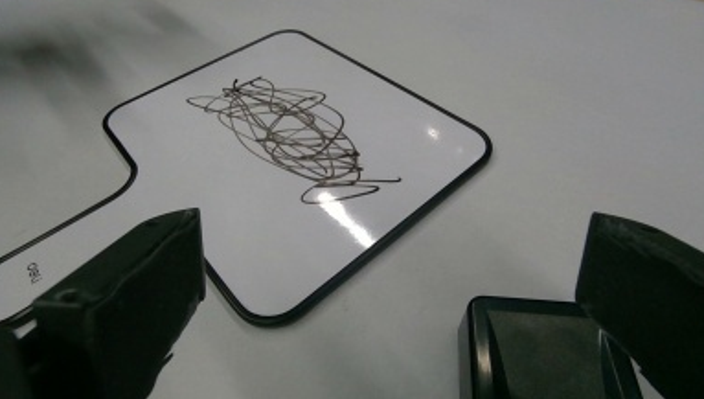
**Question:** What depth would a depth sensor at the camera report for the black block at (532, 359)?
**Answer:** About 5.0 inches.

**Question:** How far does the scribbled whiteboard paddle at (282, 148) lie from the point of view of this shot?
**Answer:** About 9.1 inches.

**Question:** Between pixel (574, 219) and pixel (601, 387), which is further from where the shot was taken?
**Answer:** Pixel (574, 219).

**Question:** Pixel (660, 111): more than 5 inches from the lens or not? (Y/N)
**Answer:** Y.

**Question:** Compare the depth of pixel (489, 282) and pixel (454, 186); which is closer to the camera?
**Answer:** Pixel (489, 282).

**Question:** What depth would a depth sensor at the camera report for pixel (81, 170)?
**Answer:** About 9.4 inches.

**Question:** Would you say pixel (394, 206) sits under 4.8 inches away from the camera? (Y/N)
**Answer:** N.

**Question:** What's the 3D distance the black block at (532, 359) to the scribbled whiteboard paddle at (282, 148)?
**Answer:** About 6.5 inches.

